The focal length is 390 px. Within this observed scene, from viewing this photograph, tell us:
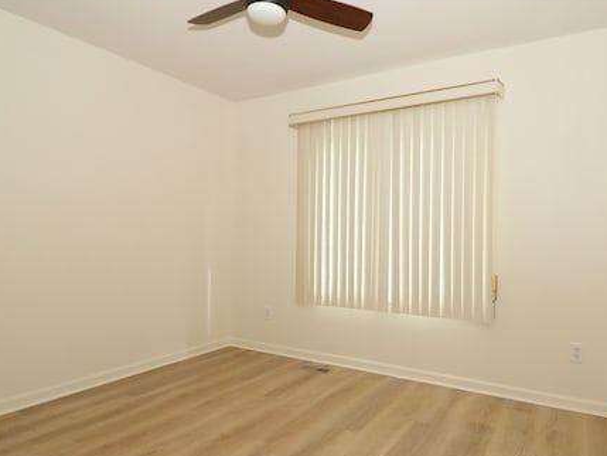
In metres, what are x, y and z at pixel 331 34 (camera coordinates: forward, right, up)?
(2.88, 0.21, 1.38)

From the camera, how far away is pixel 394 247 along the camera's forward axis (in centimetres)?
326

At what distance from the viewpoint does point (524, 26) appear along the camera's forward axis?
8.53 feet

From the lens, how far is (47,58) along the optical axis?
2.97m

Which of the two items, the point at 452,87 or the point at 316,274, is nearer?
the point at 452,87

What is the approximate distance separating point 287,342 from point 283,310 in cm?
31

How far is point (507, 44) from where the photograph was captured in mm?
2848

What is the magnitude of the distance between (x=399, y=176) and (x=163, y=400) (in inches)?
97.8

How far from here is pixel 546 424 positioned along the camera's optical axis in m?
2.29

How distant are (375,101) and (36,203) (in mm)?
2655

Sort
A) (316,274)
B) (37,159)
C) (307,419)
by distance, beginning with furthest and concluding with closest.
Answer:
(316,274) → (37,159) → (307,419)

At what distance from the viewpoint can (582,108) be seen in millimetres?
2560

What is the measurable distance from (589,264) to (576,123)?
3.13 feet

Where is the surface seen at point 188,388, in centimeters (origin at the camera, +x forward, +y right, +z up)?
(303, -87, -124)

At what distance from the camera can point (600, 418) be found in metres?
2.34

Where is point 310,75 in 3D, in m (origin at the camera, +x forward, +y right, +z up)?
(3.63, 0.08, 1.36)

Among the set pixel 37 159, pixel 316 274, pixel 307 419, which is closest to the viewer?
pixel 307 419

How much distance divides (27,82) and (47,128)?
300 mm

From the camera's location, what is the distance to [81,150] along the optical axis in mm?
3137

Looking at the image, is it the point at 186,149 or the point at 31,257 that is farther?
the point at 186,149

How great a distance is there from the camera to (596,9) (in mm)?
2347

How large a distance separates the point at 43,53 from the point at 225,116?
5.64 ft

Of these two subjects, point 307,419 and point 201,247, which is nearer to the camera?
point 307,419
